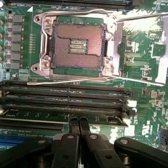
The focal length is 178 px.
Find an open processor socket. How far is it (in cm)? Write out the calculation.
Pixel: (77, 47)
Endpoints: (103, 78), (107, 10)
Apparent size = √((107 - 103)² + (78 - 10)²) = 68 px
Physical size ≈ 7.4 cm
Distance = focal length · physical size / apparent size = 178 · 7.4 / 68 = 19.4 cm
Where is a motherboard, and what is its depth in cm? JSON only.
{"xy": [156, 110], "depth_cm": 20.5}
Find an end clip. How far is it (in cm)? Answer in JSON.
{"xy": [128, 121], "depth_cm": 19.1}
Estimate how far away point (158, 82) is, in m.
0.148
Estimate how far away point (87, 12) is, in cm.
19.2
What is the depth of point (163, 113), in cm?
20.5
